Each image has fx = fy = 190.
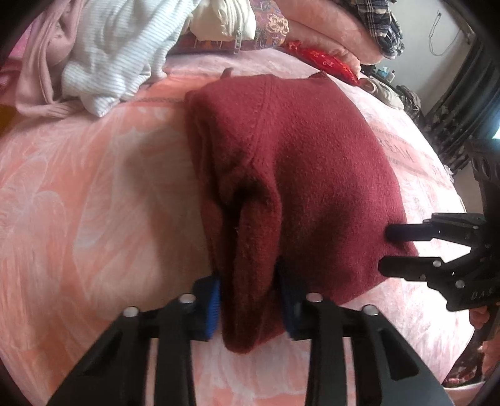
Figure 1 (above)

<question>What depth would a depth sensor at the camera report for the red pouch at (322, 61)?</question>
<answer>about 46.9 centimetres</answer>
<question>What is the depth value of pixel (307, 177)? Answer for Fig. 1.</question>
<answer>about 14.0 centimetres</answer>
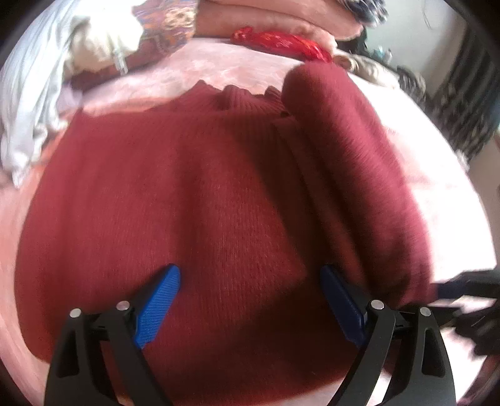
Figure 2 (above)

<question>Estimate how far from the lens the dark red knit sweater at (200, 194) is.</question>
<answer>about 12.7 centimetres</answer>
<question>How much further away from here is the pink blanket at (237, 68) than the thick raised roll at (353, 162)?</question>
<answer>about 19.8 centimetres</answer>
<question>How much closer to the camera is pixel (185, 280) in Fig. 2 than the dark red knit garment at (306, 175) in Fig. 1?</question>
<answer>3.6 centimetres</answer>
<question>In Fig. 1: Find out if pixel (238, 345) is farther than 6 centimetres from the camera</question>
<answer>yes</answer>
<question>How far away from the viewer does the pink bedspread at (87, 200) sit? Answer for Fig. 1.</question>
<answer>about 13.6 centimetres</answer>
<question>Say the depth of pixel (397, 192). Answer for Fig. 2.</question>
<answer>about 9.5 centimetres</answer>
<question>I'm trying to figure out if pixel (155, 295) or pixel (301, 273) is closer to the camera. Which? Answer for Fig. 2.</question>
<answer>pixel (155, 295)</answer>
